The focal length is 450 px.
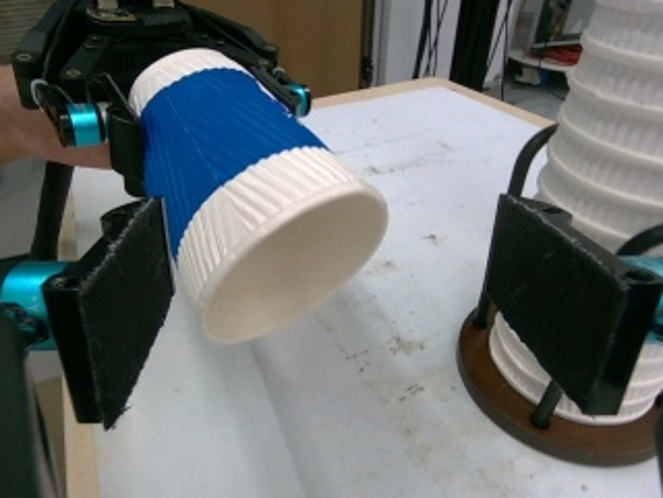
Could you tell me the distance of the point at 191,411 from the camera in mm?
232

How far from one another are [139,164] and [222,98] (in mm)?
38

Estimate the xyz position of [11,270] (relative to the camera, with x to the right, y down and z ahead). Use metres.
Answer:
(-0.059, 0.004, 0.078)

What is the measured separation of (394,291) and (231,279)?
0.652 feet

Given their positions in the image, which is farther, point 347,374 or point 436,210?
point 436,210

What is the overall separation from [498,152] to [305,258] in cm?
39.4

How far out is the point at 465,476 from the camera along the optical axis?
210 millimetres

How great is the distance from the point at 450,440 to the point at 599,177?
5.40 inches

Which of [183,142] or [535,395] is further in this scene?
[535,395]

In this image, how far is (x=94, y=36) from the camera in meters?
0.190

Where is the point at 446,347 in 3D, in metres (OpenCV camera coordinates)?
(0.067, 0.058, 0.271)

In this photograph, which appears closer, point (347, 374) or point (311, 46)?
point (347, 374)

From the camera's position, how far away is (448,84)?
694 millimetres

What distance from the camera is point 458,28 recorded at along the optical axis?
1.428 m

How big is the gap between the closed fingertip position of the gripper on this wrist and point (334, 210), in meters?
0.026

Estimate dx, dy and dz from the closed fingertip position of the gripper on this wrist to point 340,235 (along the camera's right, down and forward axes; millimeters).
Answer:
(3, -13, 35)

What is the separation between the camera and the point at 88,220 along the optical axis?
378mm

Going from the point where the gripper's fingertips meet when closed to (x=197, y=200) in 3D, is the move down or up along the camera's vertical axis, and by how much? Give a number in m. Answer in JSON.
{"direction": "up", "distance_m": 0.023}

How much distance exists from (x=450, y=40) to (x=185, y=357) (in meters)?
1.554

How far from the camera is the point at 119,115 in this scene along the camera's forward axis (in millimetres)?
151

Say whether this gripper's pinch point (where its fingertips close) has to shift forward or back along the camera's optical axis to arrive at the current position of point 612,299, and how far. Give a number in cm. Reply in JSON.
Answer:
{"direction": "back", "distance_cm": 3.8}

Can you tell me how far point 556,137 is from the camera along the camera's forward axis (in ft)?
0.615

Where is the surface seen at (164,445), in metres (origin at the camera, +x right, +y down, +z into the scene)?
(-0.083, 0.098, 0.217)

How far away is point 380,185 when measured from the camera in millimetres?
428

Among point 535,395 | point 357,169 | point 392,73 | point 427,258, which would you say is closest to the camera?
point 535,395

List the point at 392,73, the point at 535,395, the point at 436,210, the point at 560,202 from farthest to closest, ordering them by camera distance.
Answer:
the point at 392,73, the point at 436,210, the point at 535,395, the point at 560,202

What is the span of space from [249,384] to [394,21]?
1.990m
